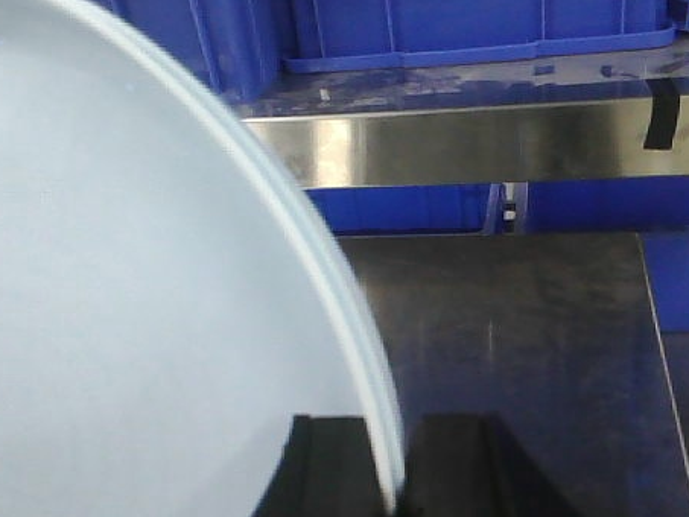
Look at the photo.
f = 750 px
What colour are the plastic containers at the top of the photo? The plastic containers at the top are blue.
What distance is the surface at 600,248 from the camera at (centimeters)? Roughly is fine. Reply in plain English. 53cm from the camera.
Looking at this photo, what's the depth of the surface at 496,266 (centimeters)? Roughly is fine. Reply in plain English. Roughly 53cm from the viewpoint.
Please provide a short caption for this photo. A large, pale round object is seen close to the camera in front of a metal work area.
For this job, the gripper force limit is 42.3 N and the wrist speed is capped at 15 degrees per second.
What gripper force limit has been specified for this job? The specified gripper force limit is 42.3 N.
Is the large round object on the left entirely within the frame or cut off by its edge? Cut off by the frame's edge.
